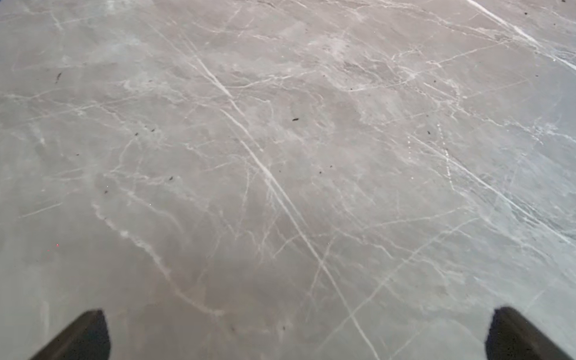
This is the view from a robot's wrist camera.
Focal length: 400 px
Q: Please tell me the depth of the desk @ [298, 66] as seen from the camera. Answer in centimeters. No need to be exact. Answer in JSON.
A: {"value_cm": 24}
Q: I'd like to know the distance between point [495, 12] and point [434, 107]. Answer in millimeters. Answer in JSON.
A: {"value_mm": 111}
